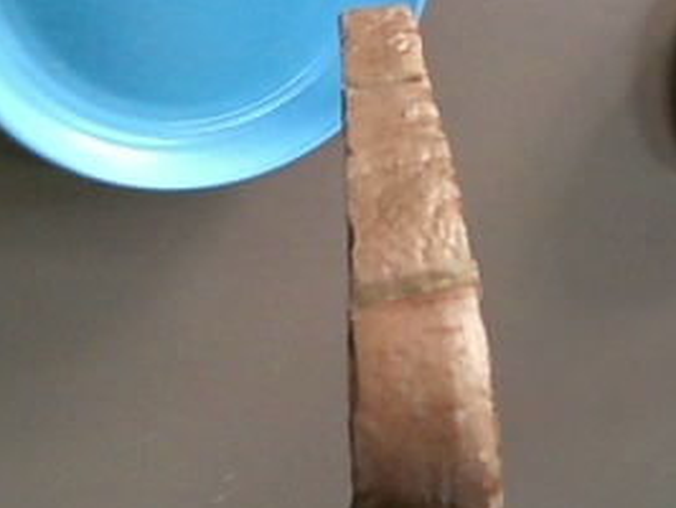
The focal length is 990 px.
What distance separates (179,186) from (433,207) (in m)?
0.32

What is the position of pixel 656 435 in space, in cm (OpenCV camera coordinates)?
(25.1, 14.3, 76.4)

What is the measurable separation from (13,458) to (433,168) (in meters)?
0.42

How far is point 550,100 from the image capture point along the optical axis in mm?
536

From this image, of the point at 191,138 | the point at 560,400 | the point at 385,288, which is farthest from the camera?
the point at 560,400

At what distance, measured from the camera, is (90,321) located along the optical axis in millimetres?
488

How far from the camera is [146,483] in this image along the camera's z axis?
55.7 cm

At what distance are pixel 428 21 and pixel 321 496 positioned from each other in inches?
11.99

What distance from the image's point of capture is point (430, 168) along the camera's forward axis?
0.14 meters

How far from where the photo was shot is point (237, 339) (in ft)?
1.75

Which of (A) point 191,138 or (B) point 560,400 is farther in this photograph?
(B) point 560,400

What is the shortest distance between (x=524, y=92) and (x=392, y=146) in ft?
1.32

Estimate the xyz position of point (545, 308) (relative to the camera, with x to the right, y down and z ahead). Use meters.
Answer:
(0.133, 0.035, 0.627)

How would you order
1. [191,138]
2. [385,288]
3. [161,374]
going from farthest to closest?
[161,374], [191,138], [385,288]

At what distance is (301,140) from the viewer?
454 mm

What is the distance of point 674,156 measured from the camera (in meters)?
0.60

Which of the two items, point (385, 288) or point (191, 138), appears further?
point (191, 138)

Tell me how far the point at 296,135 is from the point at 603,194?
0.759 feet

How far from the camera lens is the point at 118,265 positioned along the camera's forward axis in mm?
478

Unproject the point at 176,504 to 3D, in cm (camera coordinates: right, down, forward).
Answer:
(-8.5, 13.5, 57.4)

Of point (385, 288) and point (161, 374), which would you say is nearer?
point (385, 288)

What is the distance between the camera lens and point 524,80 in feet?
1.71

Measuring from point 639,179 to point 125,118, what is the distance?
0.33m
